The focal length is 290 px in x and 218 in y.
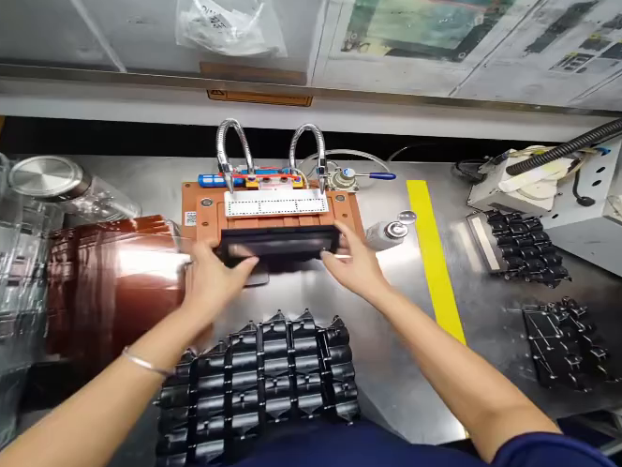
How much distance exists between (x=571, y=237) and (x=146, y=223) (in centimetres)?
85.5

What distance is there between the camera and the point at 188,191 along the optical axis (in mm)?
558

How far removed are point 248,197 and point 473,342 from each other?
559 millimetres

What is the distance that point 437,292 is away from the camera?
58.4 centimetres

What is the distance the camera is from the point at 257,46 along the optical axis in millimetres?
287

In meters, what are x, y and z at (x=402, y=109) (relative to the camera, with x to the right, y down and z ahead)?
(0.161, -0.287, 0.489)

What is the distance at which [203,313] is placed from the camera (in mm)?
345

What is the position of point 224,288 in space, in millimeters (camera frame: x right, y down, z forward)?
(-102, 87, 364)

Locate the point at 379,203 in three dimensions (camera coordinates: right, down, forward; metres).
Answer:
(0.163, -0.094, 0.685)

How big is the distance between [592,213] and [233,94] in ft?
2.259

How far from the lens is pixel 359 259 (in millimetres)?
395

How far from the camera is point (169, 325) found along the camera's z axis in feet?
1.109

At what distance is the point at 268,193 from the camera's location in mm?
500

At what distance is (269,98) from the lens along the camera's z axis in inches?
16.61

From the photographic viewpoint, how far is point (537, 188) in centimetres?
56.8

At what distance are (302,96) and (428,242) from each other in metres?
0.435
